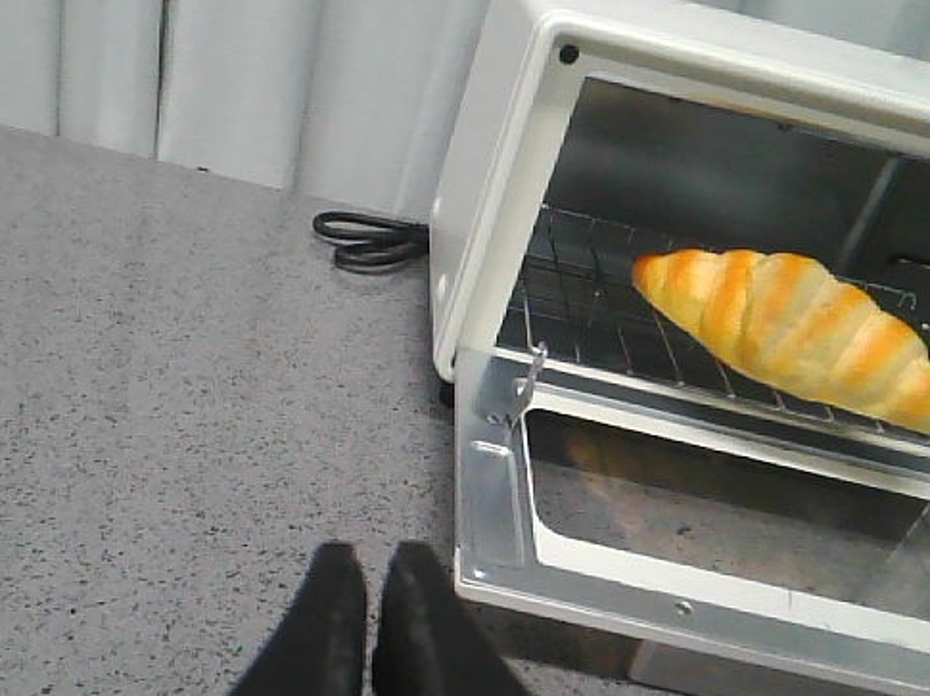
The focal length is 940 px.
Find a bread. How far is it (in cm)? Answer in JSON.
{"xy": [792, 328], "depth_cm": 41.1}
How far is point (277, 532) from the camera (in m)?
0.378
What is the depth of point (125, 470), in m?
0.390
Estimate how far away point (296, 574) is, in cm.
36.0
